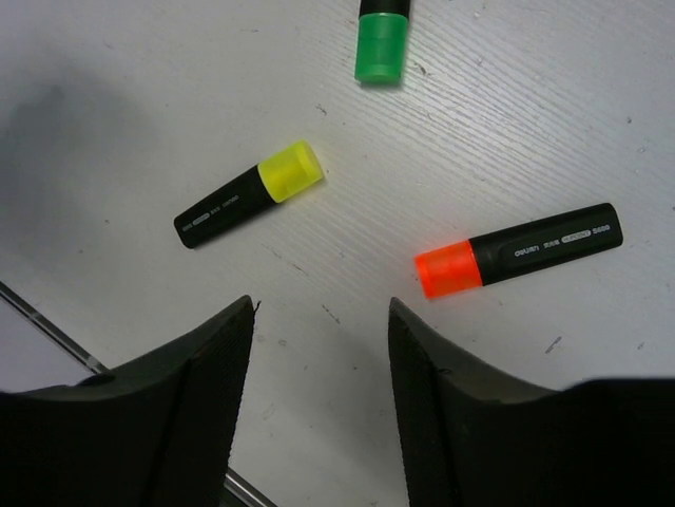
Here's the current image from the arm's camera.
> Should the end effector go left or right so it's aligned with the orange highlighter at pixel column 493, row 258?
Right
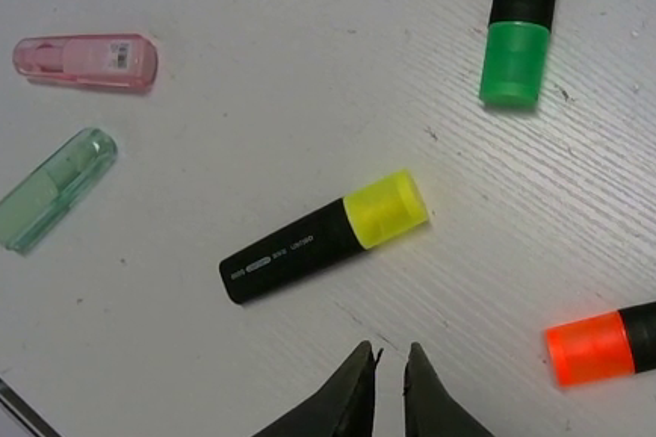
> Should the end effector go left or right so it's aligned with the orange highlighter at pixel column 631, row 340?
Right
